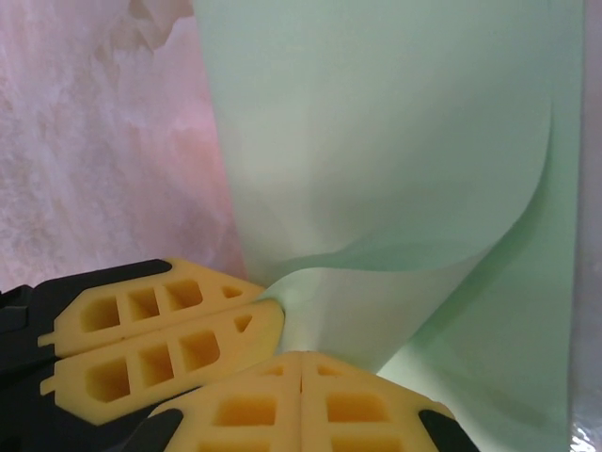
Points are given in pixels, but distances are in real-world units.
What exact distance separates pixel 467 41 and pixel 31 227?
339mm

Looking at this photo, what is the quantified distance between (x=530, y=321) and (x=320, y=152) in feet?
0.209

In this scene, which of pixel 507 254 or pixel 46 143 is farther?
pixel 46 143

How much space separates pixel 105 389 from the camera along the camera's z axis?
9.0 cm

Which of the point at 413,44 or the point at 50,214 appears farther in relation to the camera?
the point at 50,214

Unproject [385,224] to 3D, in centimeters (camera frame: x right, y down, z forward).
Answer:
(2.1, -0.1, 9.4)

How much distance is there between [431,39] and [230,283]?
83mm

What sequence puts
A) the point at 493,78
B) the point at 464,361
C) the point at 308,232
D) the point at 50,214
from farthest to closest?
1. the point at 50,214
2. the point at 308,232
3. the point at 464,361
4. the point at 493,78

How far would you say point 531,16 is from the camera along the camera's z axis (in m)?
0.064

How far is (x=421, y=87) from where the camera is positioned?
79mm

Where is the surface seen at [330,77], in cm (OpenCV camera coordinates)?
(0.7, -3.8, 9.2)

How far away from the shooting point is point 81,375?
0.087 metres

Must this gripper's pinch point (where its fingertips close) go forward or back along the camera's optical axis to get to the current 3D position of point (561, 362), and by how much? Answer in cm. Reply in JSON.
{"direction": "back", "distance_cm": 1.7}

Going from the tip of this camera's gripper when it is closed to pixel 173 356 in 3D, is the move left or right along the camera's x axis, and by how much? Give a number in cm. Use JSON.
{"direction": "left", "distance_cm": 3.3}

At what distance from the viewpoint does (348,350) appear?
97mm

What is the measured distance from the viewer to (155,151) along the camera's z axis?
0.150 metres

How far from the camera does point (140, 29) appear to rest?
0.440 ft

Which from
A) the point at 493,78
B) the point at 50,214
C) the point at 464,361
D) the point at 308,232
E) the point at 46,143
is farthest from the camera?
the point at 50,214

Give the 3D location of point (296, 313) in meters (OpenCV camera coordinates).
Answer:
(-0.001, 0.025, 0.109)

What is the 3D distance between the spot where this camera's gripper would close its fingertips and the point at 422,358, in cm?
3.2

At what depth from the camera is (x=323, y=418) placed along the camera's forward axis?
61 mm

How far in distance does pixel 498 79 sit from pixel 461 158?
16mm

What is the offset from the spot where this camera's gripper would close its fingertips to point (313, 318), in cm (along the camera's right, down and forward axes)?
(0.3, -1.1, 1.0)

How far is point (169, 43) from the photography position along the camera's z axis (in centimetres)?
12.6

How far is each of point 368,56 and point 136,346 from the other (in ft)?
0.297

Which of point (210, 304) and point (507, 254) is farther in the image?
point (210, 304)

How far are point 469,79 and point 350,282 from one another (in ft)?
0.179
